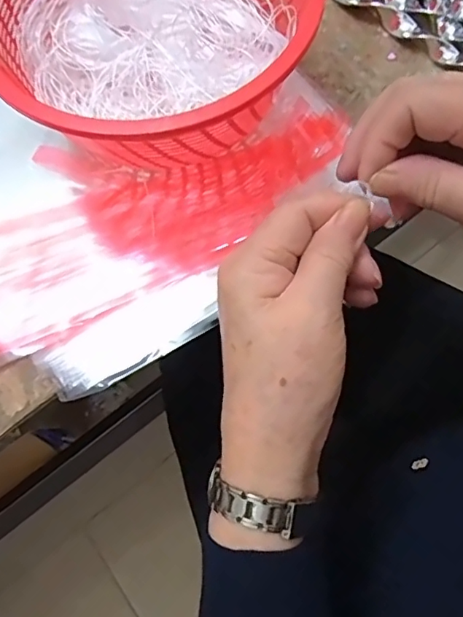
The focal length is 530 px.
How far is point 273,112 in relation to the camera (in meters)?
0.333

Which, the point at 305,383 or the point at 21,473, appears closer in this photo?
the point at 305,383

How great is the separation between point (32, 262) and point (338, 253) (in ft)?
0.599

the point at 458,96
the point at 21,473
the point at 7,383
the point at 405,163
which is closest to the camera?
the point at 458,96

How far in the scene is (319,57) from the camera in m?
0.349

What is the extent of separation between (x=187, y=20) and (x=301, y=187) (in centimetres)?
12.7

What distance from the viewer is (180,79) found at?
0.300 m

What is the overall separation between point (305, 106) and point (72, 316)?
0.620 ft

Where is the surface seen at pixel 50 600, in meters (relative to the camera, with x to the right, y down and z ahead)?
(-0.399, 0.645, 1.203)

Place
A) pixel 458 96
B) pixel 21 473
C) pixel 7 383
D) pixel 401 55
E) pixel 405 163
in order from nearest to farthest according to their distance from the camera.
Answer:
pixel 458 96 < pixel 405 163 < pixel 7 383 < pixel 401 55 < pixel 21 473

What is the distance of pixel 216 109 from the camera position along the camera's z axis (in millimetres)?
244

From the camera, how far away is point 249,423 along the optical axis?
210mm

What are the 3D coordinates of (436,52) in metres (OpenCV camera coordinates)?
(0.136, -0.169, 0.339)

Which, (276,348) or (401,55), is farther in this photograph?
(401,55)

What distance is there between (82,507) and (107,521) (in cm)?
5.5

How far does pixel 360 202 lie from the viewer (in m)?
0.228

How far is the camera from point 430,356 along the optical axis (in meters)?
0.387

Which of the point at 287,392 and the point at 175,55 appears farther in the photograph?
the point at 175,55

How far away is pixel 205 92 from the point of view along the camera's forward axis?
0.974 ft

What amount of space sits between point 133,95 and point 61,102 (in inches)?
1.73

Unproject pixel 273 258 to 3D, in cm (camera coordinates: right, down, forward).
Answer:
(1.8, -2.1, 22.1)

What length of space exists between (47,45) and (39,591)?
122.4 centimetres

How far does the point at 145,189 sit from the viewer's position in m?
0.321
